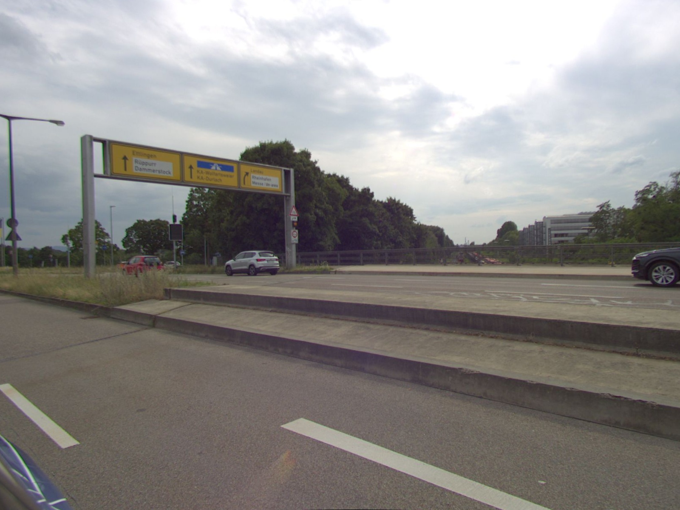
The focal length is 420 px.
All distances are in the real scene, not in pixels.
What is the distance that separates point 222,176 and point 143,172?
4592 mm

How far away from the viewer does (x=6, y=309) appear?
16.6m

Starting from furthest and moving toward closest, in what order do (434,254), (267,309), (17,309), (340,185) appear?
1. (340,185)
2. (434,254)
3. (17,309)
4. (267,309)

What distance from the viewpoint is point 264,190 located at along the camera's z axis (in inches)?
1096

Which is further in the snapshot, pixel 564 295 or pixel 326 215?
pixel 326 215

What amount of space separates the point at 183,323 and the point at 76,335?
2643 mm

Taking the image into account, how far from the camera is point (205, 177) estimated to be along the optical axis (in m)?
24.9

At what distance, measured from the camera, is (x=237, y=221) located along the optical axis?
138 feet

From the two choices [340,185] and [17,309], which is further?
[340,185]

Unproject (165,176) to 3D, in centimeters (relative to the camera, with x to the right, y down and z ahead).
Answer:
(-934, -408, 2315)

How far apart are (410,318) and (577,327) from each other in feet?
8.04

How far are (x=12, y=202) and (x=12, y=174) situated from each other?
1.74 meters

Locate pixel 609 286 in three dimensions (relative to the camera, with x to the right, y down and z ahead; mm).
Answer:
(8615, 985, 13155)

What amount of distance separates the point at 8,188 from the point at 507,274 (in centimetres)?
2937

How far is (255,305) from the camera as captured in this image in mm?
9615

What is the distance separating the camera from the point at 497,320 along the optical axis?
574 centimetres

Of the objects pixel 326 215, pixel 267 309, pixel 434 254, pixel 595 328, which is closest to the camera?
pixel 595 328

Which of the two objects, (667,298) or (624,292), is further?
(624,292)

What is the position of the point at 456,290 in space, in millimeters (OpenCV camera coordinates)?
(3737, 1094, 13429)

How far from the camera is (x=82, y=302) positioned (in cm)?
1425

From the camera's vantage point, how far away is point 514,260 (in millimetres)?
22427

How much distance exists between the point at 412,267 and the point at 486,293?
52.7ft

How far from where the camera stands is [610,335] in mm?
4798
